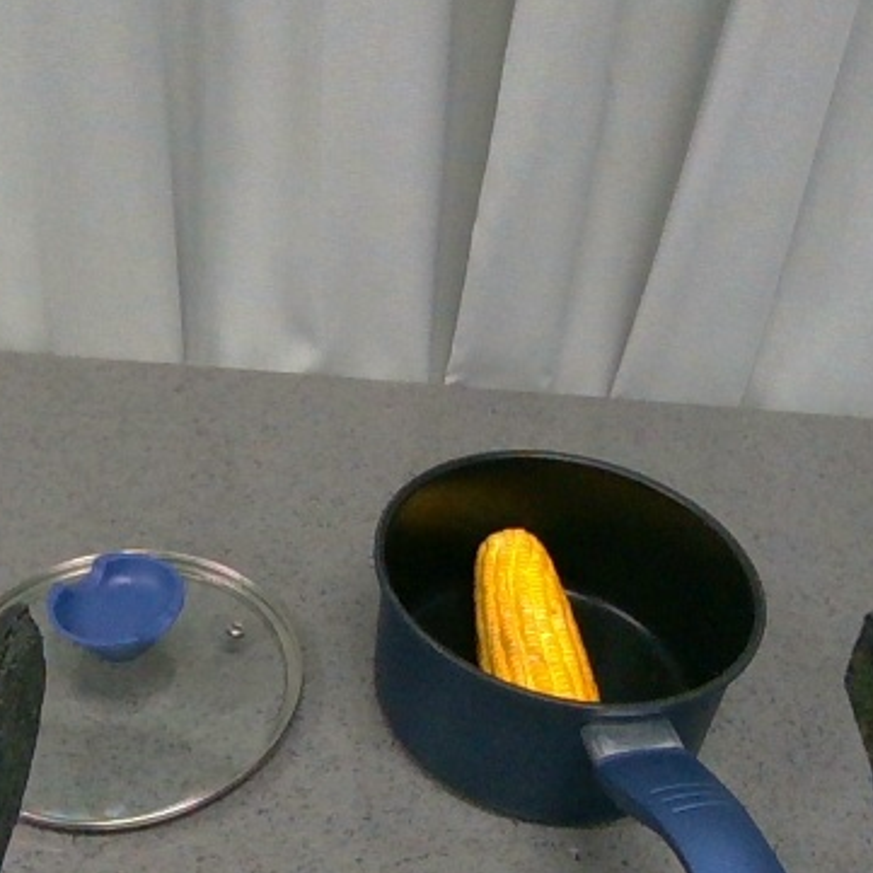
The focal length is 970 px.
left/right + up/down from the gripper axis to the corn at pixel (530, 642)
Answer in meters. 0.067 meters to the right; 0.197 meters down
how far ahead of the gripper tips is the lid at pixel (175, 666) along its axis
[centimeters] 28.2 centimeters
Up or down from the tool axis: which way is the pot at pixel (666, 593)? down
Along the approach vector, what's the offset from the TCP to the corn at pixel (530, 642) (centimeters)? 23.6 centimeters
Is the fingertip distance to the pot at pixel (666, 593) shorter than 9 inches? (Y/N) N
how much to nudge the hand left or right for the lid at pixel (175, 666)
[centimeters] 9.3 centimeters to the left
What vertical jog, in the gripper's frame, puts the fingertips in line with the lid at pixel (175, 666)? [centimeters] 25.2 centimeters down
